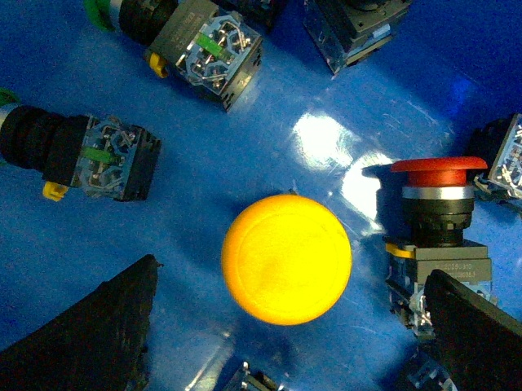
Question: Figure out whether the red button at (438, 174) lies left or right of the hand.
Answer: Right.

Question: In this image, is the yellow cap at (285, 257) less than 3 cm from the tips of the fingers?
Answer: Yes.

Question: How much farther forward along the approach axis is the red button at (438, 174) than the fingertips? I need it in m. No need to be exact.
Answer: 0.04 m.

